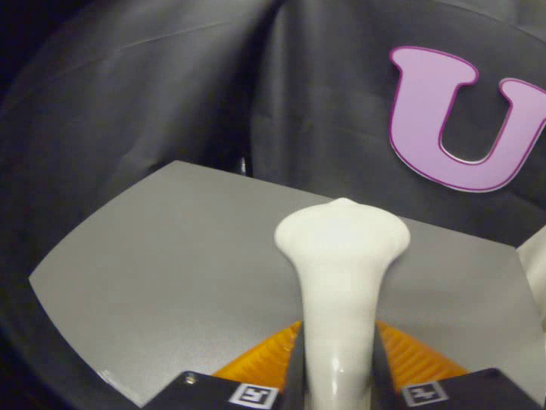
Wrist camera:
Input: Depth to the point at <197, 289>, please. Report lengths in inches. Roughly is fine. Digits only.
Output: 7
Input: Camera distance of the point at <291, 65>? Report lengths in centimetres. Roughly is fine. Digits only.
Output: 49
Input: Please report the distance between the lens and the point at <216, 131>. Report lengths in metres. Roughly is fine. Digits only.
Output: 0.54
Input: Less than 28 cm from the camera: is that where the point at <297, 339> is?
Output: Yes.
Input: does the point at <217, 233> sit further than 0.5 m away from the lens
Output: No.
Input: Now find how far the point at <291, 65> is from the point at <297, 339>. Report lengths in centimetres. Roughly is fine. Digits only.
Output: 58
